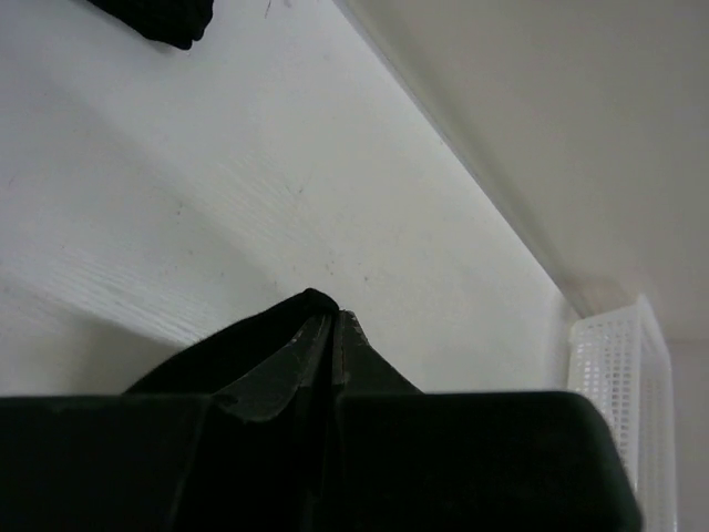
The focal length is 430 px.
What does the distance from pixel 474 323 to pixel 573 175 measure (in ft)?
0.680

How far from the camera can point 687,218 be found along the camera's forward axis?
0.501 meters

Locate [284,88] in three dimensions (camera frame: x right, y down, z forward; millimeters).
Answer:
(-45, -133, 311)

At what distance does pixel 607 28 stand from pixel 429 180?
7.43 inches

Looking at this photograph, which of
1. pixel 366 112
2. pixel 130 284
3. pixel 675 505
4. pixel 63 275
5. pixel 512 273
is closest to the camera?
pixel 63 275

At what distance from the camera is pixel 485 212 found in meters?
0.520

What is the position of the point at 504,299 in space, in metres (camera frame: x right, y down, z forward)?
(0.198, 0.035, 0.538)

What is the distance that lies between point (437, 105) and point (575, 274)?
387 millimetres

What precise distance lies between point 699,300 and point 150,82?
0.769 metres

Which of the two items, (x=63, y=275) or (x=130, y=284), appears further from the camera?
(x=130, y=284)

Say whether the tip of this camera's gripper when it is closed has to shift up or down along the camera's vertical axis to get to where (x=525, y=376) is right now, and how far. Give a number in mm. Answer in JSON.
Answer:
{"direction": "down", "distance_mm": 119}

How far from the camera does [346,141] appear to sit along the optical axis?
35.3 cm

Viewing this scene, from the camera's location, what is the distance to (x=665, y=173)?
454 millimetres

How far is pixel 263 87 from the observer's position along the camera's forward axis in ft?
0.978

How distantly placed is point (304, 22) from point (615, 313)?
606 millimetres

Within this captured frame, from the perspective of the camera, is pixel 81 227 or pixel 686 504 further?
pixel 686 504

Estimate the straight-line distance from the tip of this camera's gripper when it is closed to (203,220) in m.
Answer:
0.143

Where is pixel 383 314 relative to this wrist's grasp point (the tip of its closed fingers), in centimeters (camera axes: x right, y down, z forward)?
(3.7, 1.9, 21.9)

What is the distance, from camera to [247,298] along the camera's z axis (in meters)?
0.275

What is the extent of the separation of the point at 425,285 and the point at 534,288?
0.270 m

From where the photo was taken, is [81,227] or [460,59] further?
[460,59]

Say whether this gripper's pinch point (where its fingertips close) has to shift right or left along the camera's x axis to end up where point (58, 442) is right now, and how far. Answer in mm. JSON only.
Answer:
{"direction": "left", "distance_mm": 16}

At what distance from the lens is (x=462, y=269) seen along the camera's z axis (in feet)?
1.539

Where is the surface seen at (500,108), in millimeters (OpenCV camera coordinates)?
(160, -170, 445)

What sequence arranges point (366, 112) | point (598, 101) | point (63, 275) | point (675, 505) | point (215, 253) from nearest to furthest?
1. point (63, 275)
2. point (215, 253)
3. point (366, 112)
4. point (598, 101)
5. point (675, 505)

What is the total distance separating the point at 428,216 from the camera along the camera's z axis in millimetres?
430

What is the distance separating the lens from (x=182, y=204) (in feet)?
0.818
